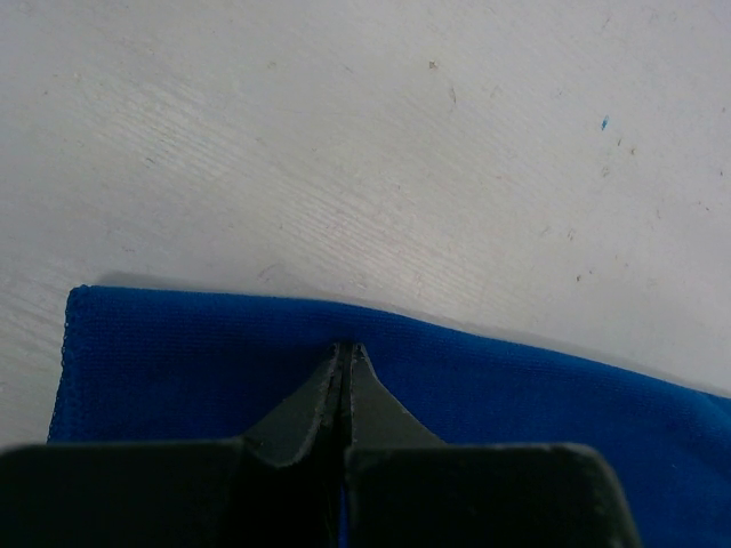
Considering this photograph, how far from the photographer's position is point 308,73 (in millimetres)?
143

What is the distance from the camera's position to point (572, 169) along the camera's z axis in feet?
0.578

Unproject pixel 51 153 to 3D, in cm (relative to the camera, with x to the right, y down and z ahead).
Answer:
(-9.1, -3.5, 12.4)

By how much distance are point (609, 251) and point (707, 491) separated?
0.125 m

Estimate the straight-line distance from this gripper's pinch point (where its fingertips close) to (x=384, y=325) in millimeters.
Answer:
15

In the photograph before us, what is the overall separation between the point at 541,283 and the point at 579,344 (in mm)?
33

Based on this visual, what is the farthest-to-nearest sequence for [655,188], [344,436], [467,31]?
[655,188]
[467,31]
[344,436]

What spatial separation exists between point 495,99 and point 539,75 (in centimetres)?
2.2

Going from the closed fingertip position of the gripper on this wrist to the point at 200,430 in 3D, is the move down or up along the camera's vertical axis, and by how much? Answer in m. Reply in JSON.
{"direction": "down", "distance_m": 0.024}

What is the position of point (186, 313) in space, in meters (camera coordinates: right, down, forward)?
(-0.056, 0.011, 0.133)

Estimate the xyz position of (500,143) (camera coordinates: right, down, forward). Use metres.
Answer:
(0.048, -0.050, 0.166)

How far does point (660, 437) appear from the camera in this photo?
0.193 metres

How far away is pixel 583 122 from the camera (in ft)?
0.577

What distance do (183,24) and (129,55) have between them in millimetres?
18

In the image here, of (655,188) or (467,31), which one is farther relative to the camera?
(655,188)

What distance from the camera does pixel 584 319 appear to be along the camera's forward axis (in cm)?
18.4

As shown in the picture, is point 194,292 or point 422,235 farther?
point 422,235

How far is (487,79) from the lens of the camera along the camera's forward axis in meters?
0.162

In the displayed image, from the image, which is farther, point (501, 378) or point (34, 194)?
point (501, 378)

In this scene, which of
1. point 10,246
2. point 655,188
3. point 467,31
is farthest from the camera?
point 655,188

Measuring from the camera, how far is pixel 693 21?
0.188 metres

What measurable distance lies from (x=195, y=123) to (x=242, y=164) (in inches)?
0.71

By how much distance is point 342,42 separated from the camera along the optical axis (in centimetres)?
14.6

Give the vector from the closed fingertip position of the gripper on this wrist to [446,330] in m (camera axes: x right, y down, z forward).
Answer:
(0.035, -0.005, 0.014)

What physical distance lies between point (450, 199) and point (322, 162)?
0.048 metres

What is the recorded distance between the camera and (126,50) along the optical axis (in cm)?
12.8

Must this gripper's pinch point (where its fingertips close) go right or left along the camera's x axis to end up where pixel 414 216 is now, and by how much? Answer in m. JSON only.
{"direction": "right", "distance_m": 0.023}
